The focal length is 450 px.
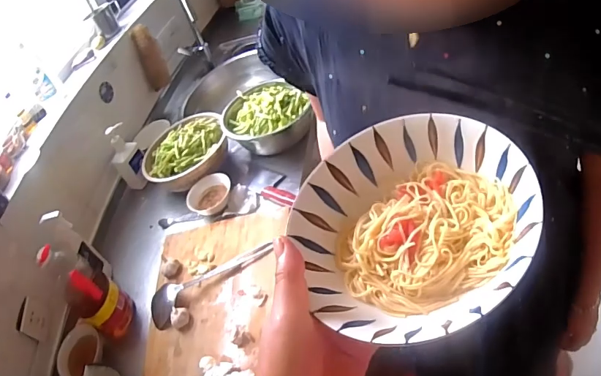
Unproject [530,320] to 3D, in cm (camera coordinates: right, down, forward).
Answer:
(32.5, 18.3, 55.8)

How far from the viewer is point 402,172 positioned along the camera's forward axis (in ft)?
1.170

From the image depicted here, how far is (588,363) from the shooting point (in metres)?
1.243

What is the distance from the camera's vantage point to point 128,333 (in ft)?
3.093

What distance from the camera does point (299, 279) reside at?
28.7 cm

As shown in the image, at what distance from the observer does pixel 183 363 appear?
0.833 m

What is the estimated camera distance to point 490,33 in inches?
13.94

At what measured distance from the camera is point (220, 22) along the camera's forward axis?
1.973 metres

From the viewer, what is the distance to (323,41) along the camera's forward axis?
0.463 metres

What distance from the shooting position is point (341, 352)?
0.301m

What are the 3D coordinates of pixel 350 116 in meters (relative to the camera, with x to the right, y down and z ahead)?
(0.050, -0.076, 0.472)
